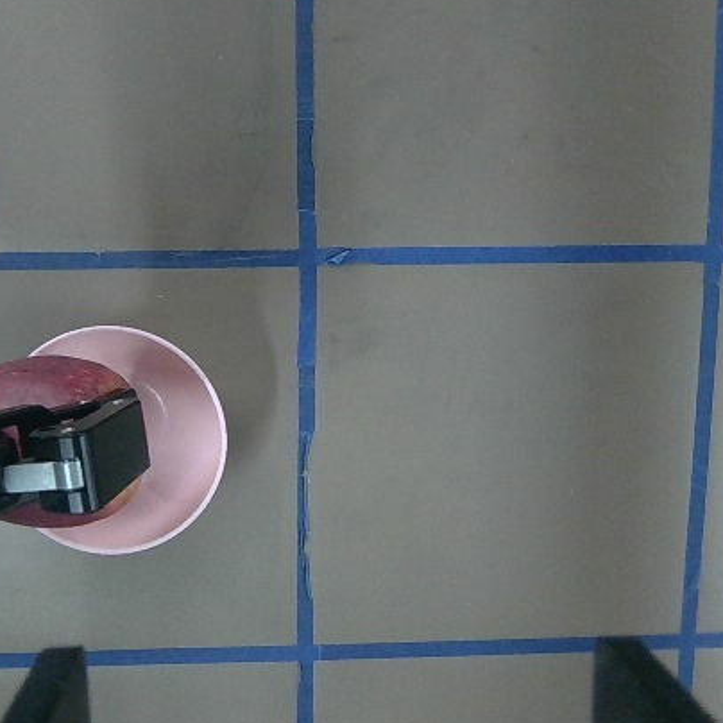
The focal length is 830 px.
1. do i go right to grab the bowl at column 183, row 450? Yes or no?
No
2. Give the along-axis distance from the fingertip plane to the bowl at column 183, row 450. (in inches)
13 inches
